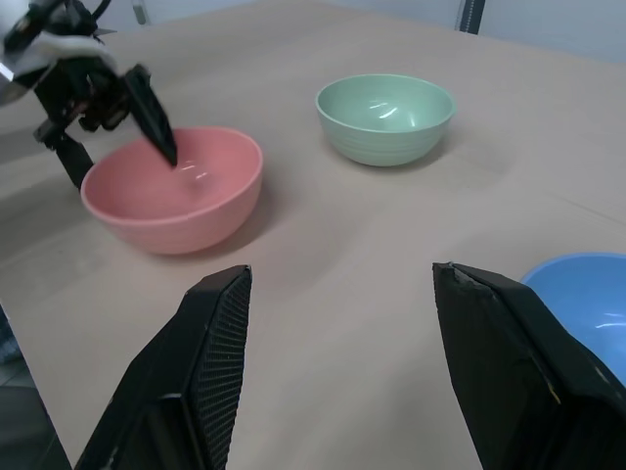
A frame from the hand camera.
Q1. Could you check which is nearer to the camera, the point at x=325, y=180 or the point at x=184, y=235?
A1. Pretty sure it's the point at x=184, y=235.

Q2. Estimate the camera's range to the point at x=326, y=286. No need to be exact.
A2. Its depth is about 27 cm.

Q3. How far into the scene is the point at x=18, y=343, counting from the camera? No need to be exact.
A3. I'd say 25 cm.

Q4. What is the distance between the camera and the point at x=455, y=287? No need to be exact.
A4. Estimated at 9 cm.

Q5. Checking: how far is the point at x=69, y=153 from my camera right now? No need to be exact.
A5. Its depth is about 32 cm.

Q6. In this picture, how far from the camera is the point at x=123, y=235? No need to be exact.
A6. Maybe 26 cm.

